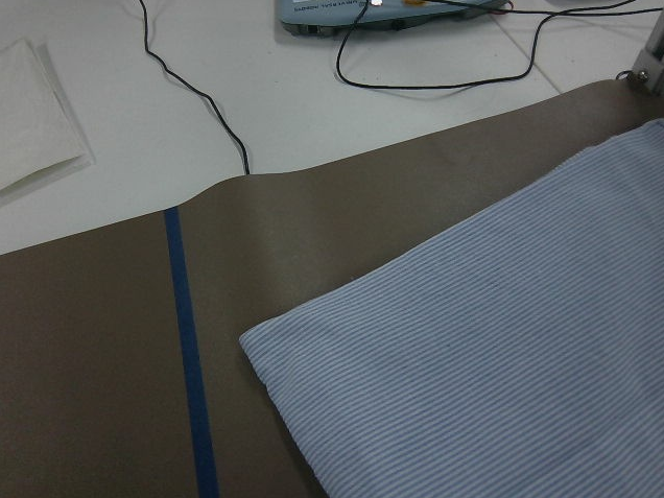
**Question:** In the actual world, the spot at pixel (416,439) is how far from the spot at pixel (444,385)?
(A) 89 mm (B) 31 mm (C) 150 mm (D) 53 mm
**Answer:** B

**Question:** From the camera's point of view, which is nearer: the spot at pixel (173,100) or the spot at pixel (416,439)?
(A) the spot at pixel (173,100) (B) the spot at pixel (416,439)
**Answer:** B

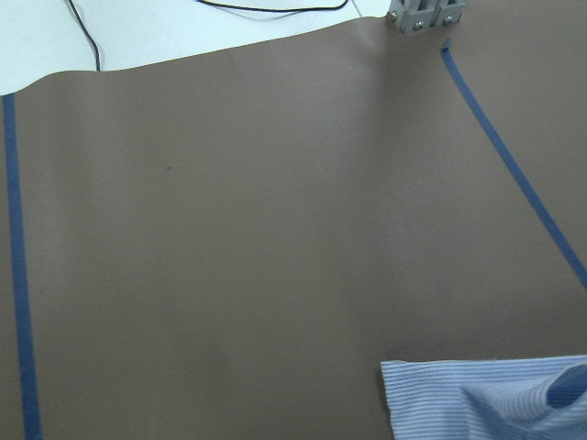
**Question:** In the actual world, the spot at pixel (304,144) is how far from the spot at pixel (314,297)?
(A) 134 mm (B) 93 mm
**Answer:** A

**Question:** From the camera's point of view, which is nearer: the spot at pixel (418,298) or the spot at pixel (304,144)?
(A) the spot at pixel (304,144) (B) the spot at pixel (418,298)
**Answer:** B

